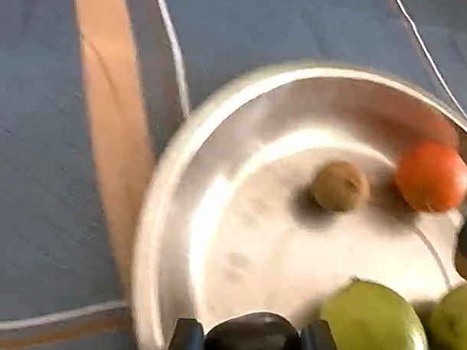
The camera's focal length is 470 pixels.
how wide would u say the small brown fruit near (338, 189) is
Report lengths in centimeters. 2.4
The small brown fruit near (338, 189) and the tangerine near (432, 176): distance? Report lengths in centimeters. 5.3
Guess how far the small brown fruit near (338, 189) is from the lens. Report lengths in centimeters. 20.6
